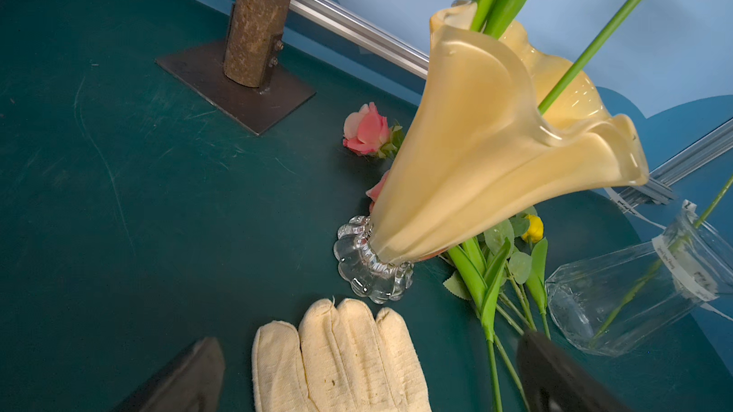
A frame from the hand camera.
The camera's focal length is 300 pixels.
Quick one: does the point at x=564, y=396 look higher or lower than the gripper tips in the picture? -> lower
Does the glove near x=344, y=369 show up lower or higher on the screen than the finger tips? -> lower
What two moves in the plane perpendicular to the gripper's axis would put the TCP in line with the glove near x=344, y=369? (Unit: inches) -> left: 0.8 in, down: 5.6 in
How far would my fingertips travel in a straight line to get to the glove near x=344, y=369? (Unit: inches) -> 6.4 in
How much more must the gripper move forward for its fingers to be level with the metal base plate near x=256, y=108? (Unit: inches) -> 11.2 in
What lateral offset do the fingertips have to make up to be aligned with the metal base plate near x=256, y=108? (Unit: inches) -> left: 5.3 in
